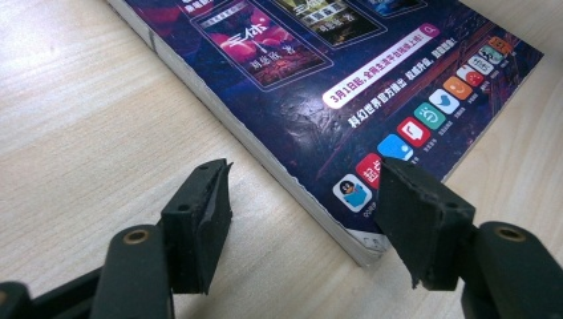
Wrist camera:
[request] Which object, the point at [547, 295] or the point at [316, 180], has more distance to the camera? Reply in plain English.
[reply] I think the point at [316, 180].
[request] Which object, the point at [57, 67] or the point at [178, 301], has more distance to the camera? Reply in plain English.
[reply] I think the point at [57, 67].
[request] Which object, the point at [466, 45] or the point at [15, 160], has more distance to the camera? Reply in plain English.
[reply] I think the point at [466, 45].
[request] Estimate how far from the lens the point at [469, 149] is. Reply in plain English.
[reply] Roughly 0.141 m from the viewpoint.
